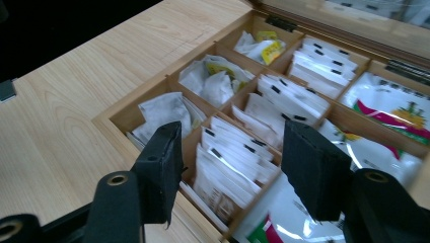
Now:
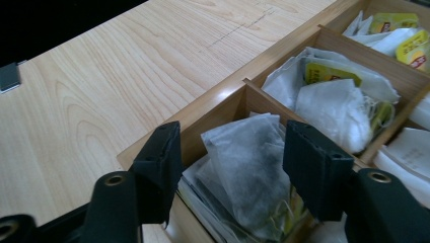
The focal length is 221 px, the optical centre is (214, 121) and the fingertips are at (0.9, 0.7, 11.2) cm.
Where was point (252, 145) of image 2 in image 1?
[167, 108]
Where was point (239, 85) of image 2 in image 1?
[162, 78]
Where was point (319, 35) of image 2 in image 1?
[216, 47]
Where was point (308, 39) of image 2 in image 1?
[207, 50]
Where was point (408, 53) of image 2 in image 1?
[269, 54]
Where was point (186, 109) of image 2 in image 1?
[131, 93]
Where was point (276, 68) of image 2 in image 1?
[185, 67]
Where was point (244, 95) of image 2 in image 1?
[168, 85]
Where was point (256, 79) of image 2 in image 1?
[173, 75]
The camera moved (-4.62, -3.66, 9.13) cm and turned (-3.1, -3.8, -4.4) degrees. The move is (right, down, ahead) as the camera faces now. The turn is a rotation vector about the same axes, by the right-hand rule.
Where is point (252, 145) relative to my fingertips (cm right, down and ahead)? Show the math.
In image 1: (167, 108)
Lens distortion: small
With the camera's turn undone = (167, 108) rotated by (3.1, 3.8, 4.4) degrees = (184, 93)
Parallax in x = 184 − 252 = -68 px
Pixels from centre = 184 − 214 = -30 px
Depth = (focal length × move right − pixels from centre × move ahead) ÷ parallax = (221 × (-4.62) − (-30) × 9.13) ÷ (-68) = (-1021.02 − (-273.9)) ÷ (-68) = -747.12 ÷ (-68) = 11.0 cm
Right of the camera = (x − centre x) × depth ÷ focal length = (252 − 214) × 11.0 ÷ 221 = 1.9 cm
Down from the camera = (y − centre y) × depth ÷ focal length = (145 − 121) × 11.0 ÷ 221 = 1.2 cm
Offset = (right, down, depth) − fingertips = (1.9, 1.2, 11.0) − (0.9, 0.7, 11.2) = (1.0, 0.5, -0.2) cm
Would the fingertips close on that exact spot? yes
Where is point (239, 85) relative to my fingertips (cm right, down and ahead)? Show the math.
In image 1: (162, 78)
Lens distortion: small
With the camera's turn undone = (162, 78) rotated by (3.1, 3.8, 4.4) degrees = (181, 63)
Parallax in x = 181 − 239 = -58 px
Pixels from centre = 181 − 214 = -33 px
Depth = (focal length × move right − pixels from centre × move ahead) ÷ parallax = (221 × (-4.62) − (-33) × 9.13) ÷ (-58) = (-1021.02 − (-301.29)) ÷ (-58) = -719.73 ÷ (-58) = 12.4 cm
Right of the camera = (x − centre x) × depth ÷ focal length = (239 − 214) × 12.4 ÷ 221 = 1.4 cm
Down from the camera = (y − centre y) × depth ÷ focal length = (85 − 121) × 12.4 ÷ 221 = -2.0 cm
Offset = (right, down, depth) − fingertips = (1.4, -2.0, 12.4) − (0.9, 0.7, 11.2) = (0.5, -2.7, 1.2) cm
Would the fingertips close on that exact spot? no
